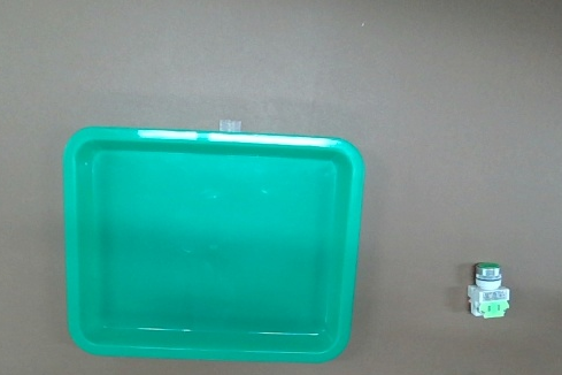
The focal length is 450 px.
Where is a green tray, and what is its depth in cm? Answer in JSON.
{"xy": [214, 245], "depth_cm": 53.6}
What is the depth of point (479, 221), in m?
0.536
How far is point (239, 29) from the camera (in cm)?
49.1
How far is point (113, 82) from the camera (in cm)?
49.9
